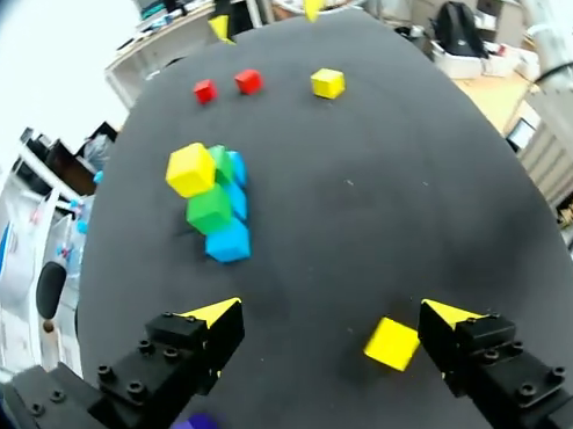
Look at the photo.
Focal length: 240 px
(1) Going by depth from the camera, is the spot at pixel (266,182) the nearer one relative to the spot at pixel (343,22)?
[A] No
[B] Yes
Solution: [B] Yes
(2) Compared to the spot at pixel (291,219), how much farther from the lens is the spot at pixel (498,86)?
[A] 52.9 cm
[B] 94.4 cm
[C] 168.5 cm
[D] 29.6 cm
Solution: [B] 94.4 cm
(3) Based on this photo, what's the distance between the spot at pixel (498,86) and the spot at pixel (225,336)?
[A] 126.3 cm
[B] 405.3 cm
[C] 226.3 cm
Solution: [C] 226.3 cm
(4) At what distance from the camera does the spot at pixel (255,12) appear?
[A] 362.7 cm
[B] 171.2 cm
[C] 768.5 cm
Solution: [B] 171.2 cm
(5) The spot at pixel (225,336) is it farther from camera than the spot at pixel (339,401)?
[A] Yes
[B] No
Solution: [B] No
